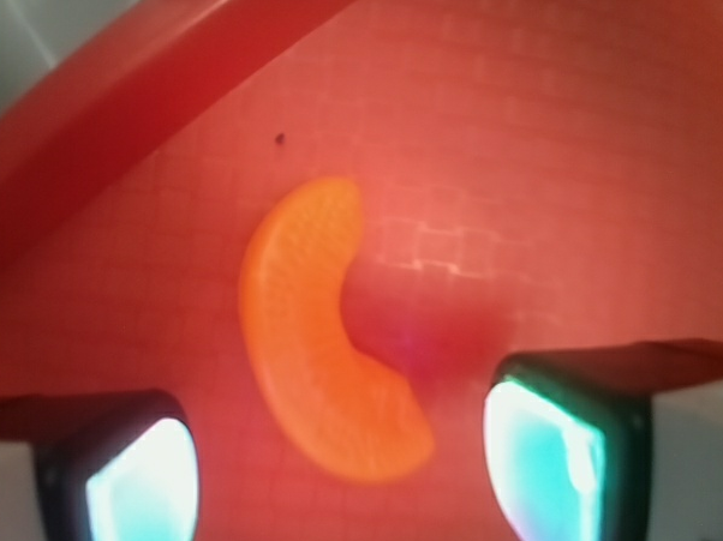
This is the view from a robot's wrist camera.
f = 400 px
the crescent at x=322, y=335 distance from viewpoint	84 millimetres
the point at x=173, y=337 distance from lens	87 millimetres
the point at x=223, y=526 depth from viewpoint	88 millimetres
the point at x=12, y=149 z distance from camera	66 millimetres
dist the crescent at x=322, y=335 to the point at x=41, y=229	67 millimetres
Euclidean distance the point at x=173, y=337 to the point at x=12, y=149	49 millimetres
